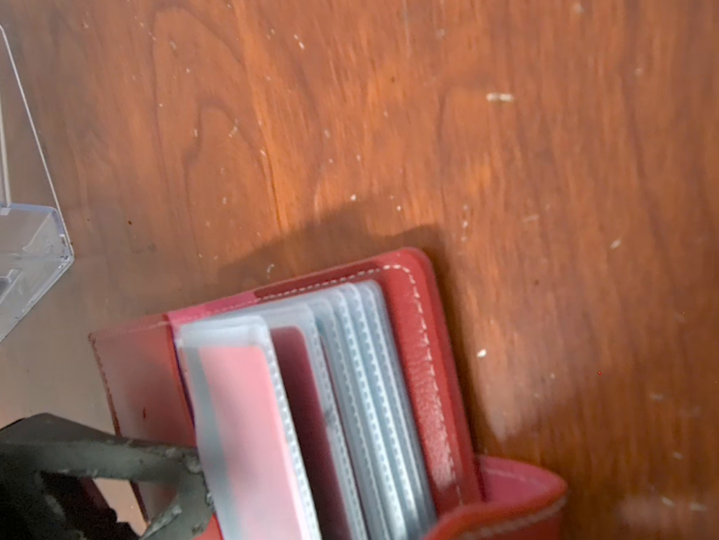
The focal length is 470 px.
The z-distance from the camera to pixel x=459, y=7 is 81 mm.
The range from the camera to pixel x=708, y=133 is 58 mm.
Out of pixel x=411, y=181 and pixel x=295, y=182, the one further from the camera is pixel x=295, y=182.
